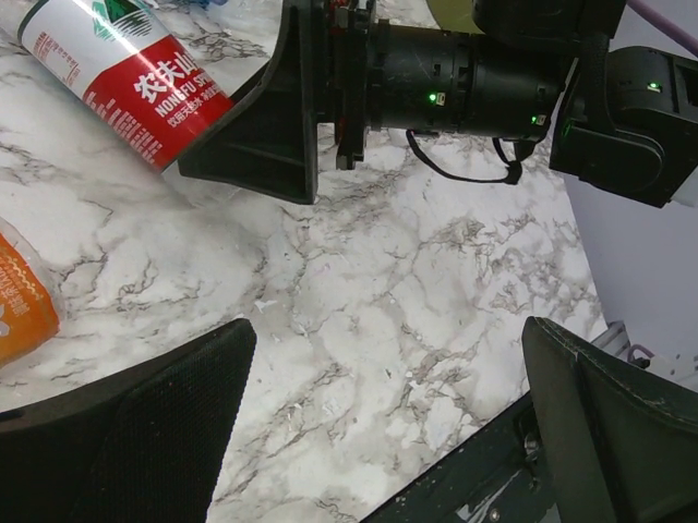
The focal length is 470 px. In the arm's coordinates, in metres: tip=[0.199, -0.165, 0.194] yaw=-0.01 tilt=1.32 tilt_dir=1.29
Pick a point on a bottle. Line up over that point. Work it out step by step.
Bottle: at (2, 302)
Spot straight below the gripper: (159, 373)
Error right in the image ≈ -0.083 m
Error up in the image ≈ 0.016 m
Image right, in the arm's axes = (cos(yaw), sin(yaw)) = (cos(-0.01), sin(-0.01)) = (1.000, -0.010)
Image up, in the arm's axes = (-sin(yaw), cos(yaw)) = (0.010, 1.000)
Move = error right * image right + error up * image up = -0.083 * (1.000, -0.010) + 0.016 * (0.010, 1.000) = (-0.083, 0.017) m
Target = tip + move = (0.199, -0.165) + (-0.083, 0.017) = (0.116, -0.148) m
Length of the move = sqrt((-0.083)^2 + 0.017^2) = 0.085 m
Already lined up (within 0.02 m)? 0.085 >= 0.02, so no
